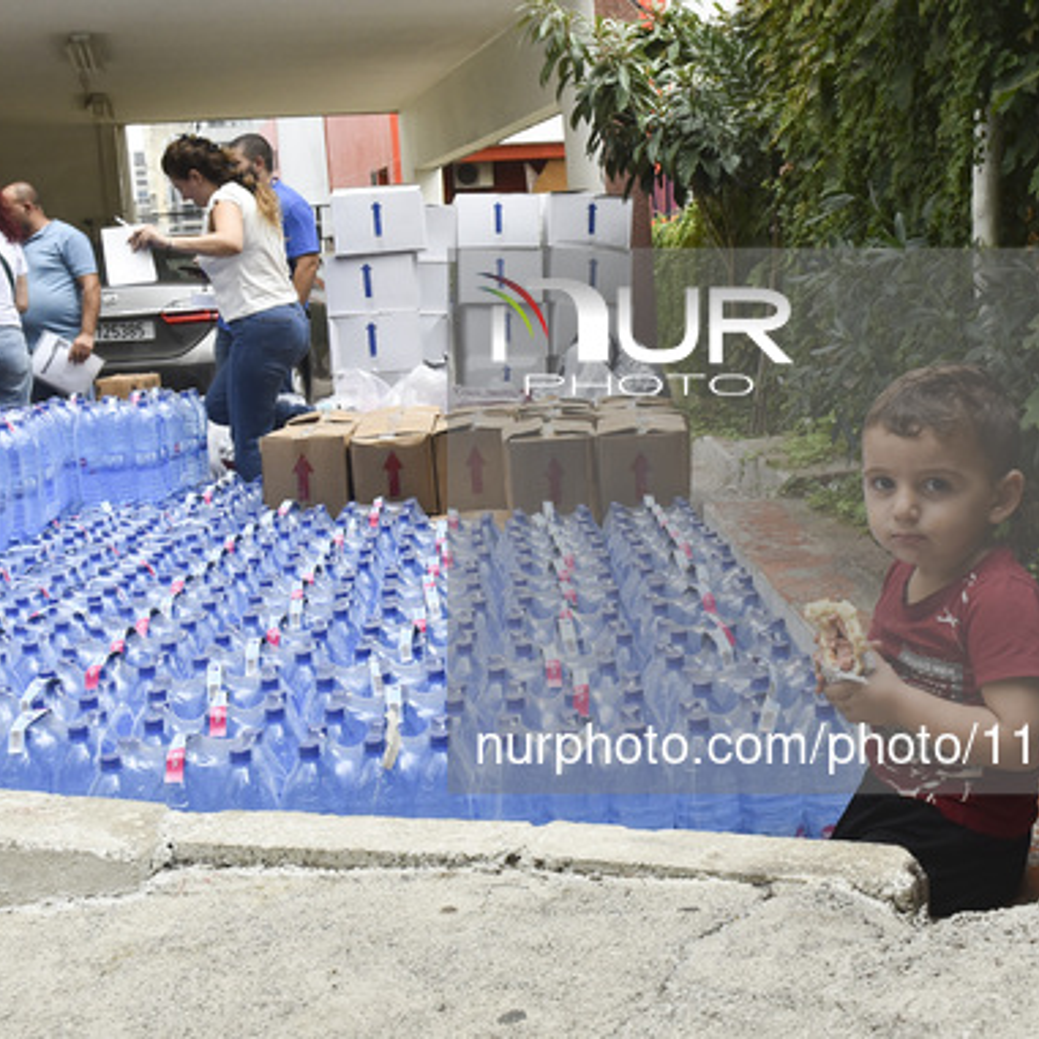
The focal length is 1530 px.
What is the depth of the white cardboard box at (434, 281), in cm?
989.1
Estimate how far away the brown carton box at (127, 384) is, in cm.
794.9
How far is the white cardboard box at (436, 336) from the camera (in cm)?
980.5
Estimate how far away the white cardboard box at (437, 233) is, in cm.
1015.6
